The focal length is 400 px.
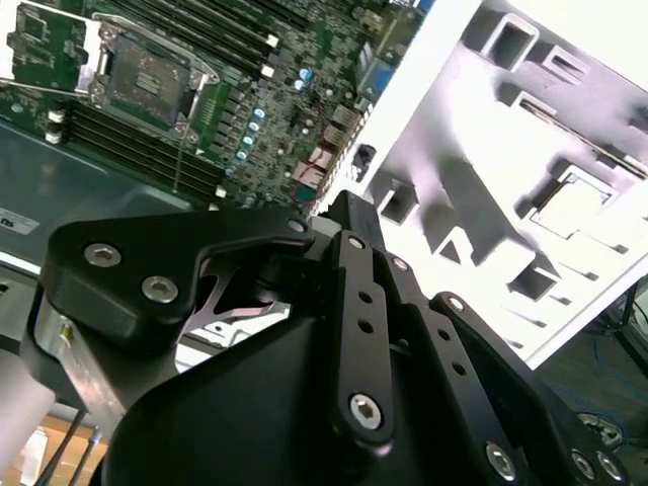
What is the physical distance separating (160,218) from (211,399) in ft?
0.155

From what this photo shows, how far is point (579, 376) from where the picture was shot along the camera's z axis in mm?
1697

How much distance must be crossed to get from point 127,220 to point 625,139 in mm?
409

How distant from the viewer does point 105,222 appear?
8.4cm

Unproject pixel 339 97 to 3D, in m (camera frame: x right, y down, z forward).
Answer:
(0.014, -0.115, 0.325)

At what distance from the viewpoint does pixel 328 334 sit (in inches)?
3.31

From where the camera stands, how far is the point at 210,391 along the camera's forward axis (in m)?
0.064

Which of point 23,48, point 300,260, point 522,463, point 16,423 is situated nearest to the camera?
point 522,463

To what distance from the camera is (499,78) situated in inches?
12.82

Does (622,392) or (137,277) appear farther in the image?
(622,392)

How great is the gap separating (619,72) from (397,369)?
361 millimetres

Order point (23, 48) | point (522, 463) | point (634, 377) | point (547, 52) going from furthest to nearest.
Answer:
point (634, 377) > point (23, 48) > point (547, 52) > point (522, 463)

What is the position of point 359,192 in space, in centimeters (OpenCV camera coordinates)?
(1.9, -2.4, 20.7)

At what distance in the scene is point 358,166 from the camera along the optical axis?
0.654ft

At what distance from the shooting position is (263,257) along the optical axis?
0.358 ft

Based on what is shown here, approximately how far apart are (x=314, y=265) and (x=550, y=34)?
1.008 ft

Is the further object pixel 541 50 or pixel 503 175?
pixel 503 175

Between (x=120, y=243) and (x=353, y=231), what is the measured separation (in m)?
0.076

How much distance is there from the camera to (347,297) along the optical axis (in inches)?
3.66

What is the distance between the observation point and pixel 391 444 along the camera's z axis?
62mm

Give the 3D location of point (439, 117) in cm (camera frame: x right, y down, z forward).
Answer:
(10.1, -10.5, 34.5)

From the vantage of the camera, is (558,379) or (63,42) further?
(558,379)
